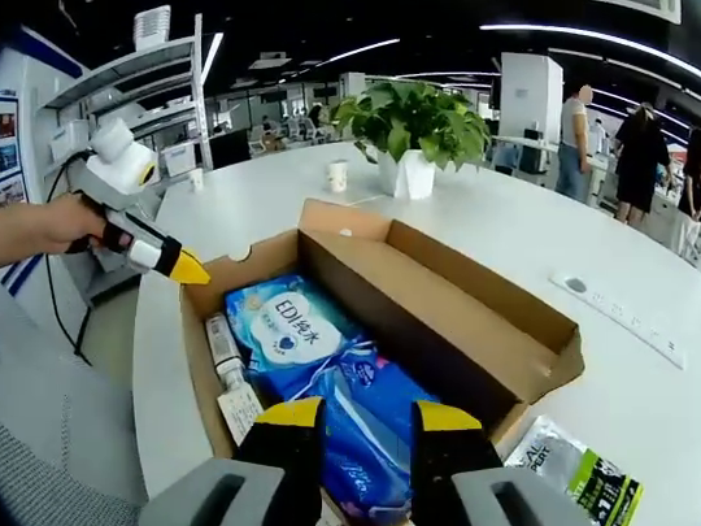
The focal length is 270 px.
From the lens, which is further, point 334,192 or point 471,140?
point 334,192

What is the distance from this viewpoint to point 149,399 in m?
0.217

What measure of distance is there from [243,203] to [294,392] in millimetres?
669

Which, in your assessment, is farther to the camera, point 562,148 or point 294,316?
point 562,148

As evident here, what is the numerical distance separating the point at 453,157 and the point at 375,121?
0.664 ft

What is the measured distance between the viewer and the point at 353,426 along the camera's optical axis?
15.8cm

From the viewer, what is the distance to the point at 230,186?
943mm

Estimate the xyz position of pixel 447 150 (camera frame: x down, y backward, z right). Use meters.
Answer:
(-0.257, -0.555, 0.214)

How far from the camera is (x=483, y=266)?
294mm

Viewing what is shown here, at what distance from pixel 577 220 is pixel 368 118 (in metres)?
0.606

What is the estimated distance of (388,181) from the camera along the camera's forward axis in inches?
26.09

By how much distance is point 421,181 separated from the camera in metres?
0.639

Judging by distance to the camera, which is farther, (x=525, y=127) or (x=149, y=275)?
(x=525, y=127)

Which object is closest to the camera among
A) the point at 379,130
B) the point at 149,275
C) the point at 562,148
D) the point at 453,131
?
the point at 149,275

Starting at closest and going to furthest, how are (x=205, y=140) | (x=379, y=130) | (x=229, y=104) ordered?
(x=379, y=130)
(x=205, y=140)
(x=229, y=104)

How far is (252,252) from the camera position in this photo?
0.298 meters

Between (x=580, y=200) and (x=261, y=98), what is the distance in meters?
6.552

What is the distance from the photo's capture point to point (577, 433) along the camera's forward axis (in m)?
0.148

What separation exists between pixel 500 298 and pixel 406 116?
1.451ft

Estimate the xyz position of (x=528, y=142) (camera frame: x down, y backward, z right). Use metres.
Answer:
(-1.564, -2.694, 2.224)

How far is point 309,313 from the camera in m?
0.278

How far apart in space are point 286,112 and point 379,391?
6.929 meters

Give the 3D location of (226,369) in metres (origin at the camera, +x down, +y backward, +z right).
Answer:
(0.097, -0.223, -0.116)
